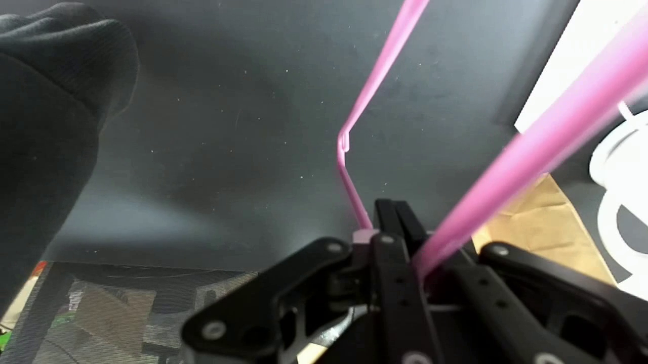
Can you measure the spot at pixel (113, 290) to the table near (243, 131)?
approx. 0.477 m

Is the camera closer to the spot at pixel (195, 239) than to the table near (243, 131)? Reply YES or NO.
NO

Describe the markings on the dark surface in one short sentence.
It is dotted with small pale specks.

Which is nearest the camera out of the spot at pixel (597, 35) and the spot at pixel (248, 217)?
the spot at pixel (597, 35)

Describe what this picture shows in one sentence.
A black robotic gripper holds a thin pink plastic object over a dark surface, with white items and a piece of brown material at the right and dark fabric at the left.

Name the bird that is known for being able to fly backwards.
The hummingbird

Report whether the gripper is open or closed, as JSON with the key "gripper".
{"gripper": "closed"}

